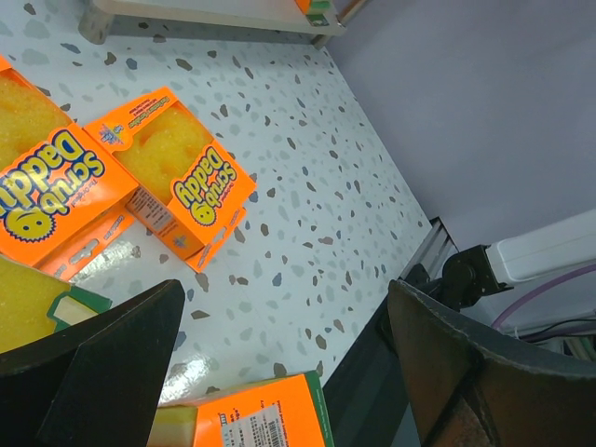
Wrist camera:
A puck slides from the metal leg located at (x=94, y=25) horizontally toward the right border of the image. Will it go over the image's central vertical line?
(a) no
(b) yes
(b) yes
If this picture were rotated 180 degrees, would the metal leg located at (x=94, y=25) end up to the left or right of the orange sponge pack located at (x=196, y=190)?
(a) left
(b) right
(b) right
